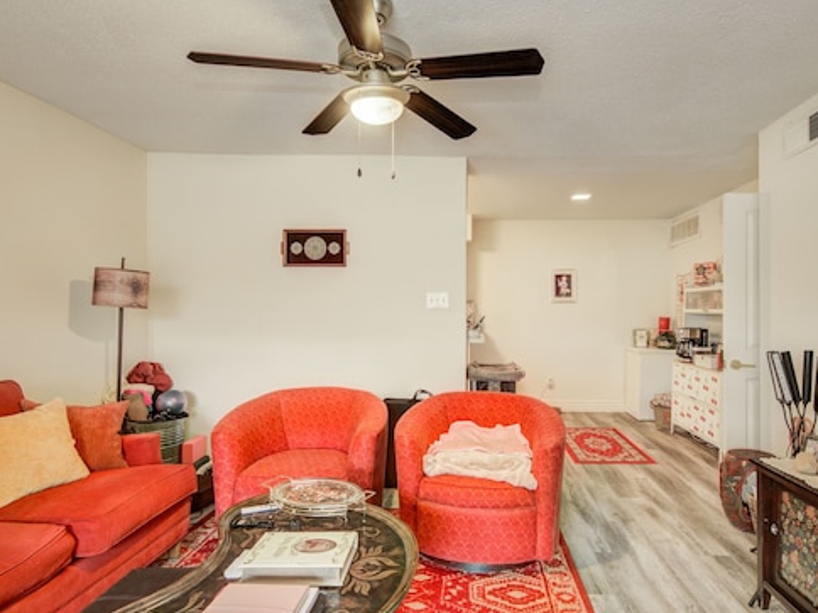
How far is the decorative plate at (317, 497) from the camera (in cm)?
178.2
